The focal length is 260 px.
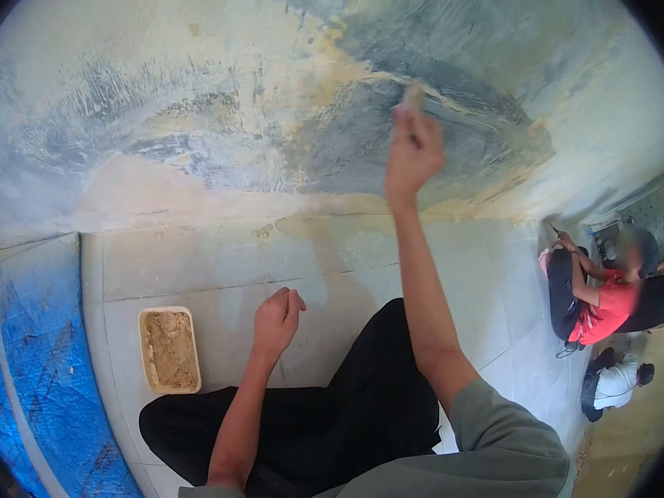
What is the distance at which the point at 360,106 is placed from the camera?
0.311 metres

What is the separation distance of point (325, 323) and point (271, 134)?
40.7cm

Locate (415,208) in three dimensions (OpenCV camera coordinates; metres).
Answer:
(0.115, -0.056, 0.338)

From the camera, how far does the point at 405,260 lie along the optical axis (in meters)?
0.357

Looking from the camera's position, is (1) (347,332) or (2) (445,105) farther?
(1) (347,332)

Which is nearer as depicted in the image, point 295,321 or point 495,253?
point 295,321

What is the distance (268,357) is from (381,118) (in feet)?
1.352

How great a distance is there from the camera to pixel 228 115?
27.5 cm

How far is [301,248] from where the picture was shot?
603 millimetres

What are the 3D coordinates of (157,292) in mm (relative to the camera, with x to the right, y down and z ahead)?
(-375, 93, 450)

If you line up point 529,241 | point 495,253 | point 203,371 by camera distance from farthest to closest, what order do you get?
point 529,241 → point 495,253 → point 203,371

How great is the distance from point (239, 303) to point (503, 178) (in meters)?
0.765

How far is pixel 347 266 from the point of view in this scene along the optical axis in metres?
0.622

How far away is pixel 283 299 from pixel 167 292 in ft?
0.911

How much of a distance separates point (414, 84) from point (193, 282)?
1.773 feet

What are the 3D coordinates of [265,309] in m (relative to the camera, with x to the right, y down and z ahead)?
(-0.110, 0.101, 0.410)

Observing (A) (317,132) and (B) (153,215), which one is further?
(B) (153,215)

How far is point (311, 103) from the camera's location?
0.957 ft

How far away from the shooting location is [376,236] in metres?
0.686

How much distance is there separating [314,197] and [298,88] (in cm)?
30.0

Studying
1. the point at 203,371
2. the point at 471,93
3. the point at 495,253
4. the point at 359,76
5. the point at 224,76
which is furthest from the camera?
the point at 495,253

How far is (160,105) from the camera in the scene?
8.54 inches

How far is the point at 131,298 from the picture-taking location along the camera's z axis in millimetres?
426
